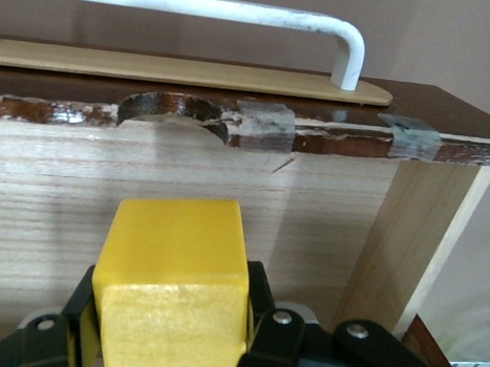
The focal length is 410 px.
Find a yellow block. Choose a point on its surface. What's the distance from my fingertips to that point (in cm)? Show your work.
Where the fingertips would meet: pixel (175, 281), depth ≈ 16.4 cm
Yellow block: pixel (170, 279), depth ≈ 12.7 cm
Forward = object depth − fingertip depth = 12.7 − 16.4 = -3.7 cm
Right of the fingertips ≈ 0.1 cm
Down from the fingertips ≈ -1.4 cm
Straight-line distance = √(forward² + right² + down²) = √((-3.7)² + 0.1² + (-1.4)²) = 4.0 cm
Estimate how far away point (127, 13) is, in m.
0.302
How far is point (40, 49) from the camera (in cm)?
16.6
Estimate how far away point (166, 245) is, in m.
0.142
